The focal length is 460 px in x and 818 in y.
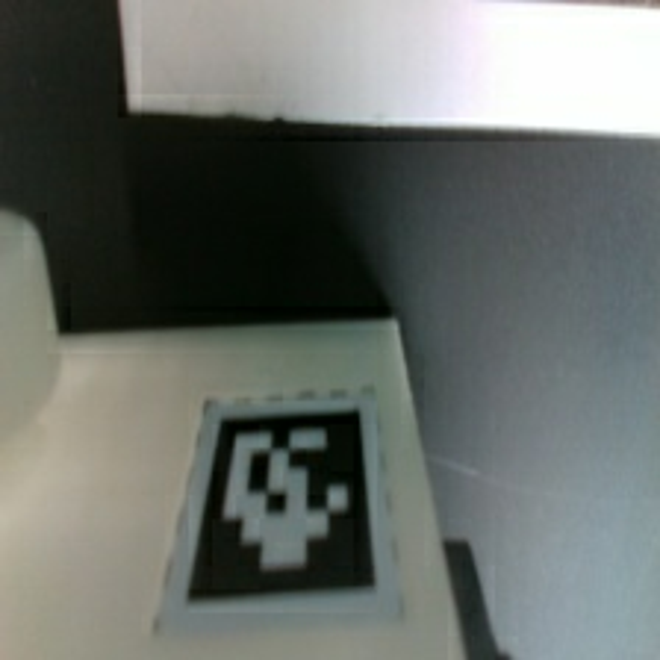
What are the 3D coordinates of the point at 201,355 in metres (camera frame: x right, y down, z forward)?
(-0.019, 0.002, 0.066)

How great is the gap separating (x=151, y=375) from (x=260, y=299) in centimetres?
1.8

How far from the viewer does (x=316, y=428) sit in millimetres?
56

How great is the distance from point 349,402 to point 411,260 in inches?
0.82

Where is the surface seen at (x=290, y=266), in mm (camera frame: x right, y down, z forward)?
(-7, -5, 73)

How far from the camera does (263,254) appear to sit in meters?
0.072

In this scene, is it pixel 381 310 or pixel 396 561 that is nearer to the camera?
pixel 396 561

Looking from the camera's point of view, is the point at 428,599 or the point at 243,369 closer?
the point at 428,599

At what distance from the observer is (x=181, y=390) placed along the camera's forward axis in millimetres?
61

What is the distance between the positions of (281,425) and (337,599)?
17mm

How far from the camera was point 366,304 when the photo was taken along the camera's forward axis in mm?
75

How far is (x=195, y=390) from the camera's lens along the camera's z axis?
6.1 cm

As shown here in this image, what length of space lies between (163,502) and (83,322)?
33 millimetres

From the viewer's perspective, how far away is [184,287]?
72mm

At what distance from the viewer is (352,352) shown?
6.7 cm

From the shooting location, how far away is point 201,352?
0.219 feet

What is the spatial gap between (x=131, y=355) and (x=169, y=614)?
3.1cm

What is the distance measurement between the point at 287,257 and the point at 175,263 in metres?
0.017

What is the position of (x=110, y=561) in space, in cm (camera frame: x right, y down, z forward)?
(-2.1, 1.3, 4.5)

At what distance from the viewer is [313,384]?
0.062m
